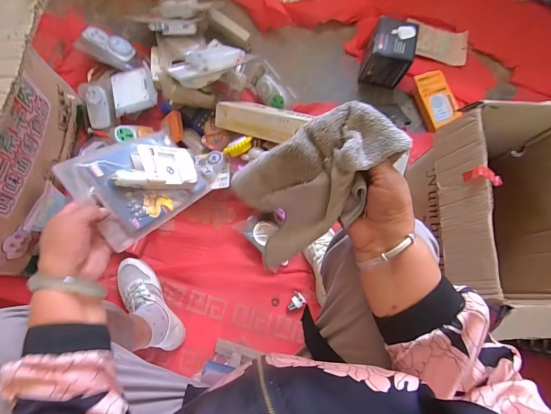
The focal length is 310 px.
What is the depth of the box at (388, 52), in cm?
85.7
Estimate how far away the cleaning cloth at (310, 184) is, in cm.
34.6
